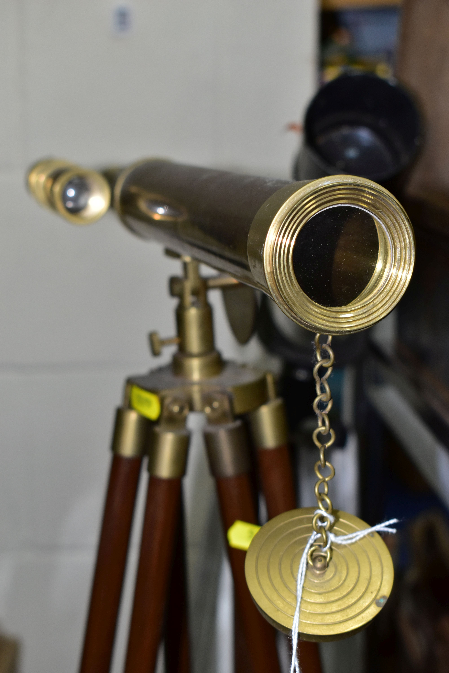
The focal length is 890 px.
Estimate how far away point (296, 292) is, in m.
0.355
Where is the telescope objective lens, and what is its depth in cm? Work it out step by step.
Location: (336, 255)
Endpoints: (319, 303), (353, 206)
Span in the image = √((353 − 319)² + (303 − 206)²) = 103 px
Real span ≈ 4.2 cm
Depth = focal length × real span ÷ span in the image = 890 × 4.2 ÷ 103 = 36.3 cm
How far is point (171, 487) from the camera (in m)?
0.567
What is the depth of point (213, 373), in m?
0.597
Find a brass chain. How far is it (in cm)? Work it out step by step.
Location: (323, 431)
Endpoints: (319, 336), (323, 546)
Span in the image = √((323 − 319)² + (546 − 336)²) = 210 px
Real span ≈ 9.5 cm
Depth = focal length × real span ÷ span in the image = 890 × 9.5 ÷ 210 = 40.3 cm
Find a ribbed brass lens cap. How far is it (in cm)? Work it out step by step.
Location: (323, 591)
Endpoints: (246, 560), (389, 593)
Span in the image = √((389 − 246)² + (593 − 560)²) = 147 px
Real span ≈ 6.8 cm
Depth = focal length × real span ÷ span in the image = 890 × 6.8 ÷ 147 = 41.2 cm
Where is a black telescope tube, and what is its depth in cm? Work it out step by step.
Location: (194, 210)
Endpoints: (115, 189), (250, 225)
Span in the image = √((250 − 115)² + (225 − 189)²) = 140 px
Real span ≈ 7.5 cm
Depth = focal length × real span ÷ span in the image = 890 × 7.5 ÷ 140 = 47.7 cm
